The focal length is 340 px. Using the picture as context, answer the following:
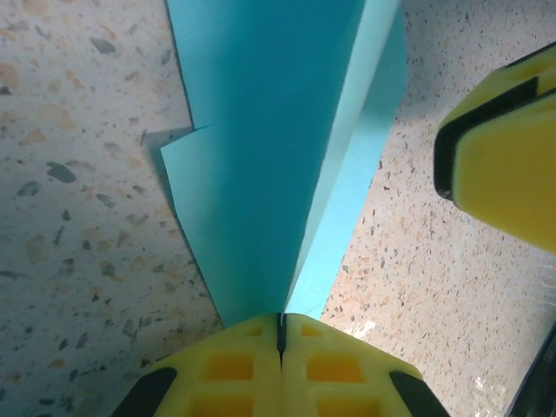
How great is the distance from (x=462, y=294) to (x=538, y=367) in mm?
214

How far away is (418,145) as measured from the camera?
147 mm

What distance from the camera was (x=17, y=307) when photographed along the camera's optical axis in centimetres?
6.2

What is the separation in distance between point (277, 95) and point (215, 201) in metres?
0.035

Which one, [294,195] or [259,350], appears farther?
[294,195]

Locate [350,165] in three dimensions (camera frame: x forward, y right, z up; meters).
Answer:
(0.119, 0.025, 0.015)

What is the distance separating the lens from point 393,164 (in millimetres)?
136

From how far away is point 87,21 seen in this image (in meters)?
0.065

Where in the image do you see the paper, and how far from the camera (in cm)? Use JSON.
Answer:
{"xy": [261, 156], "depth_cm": 9.4}

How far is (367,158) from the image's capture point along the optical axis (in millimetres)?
124

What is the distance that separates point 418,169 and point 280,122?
81 millimetres

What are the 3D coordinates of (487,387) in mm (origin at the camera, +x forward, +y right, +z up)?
(238, 149, -127)

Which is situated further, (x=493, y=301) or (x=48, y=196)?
(x=493, y=301)

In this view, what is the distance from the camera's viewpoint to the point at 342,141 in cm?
11.5

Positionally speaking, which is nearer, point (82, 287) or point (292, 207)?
point (82, 287)

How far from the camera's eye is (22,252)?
0.202ft

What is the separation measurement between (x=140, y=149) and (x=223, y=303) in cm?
4.4

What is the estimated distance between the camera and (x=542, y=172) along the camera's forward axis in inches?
2.04
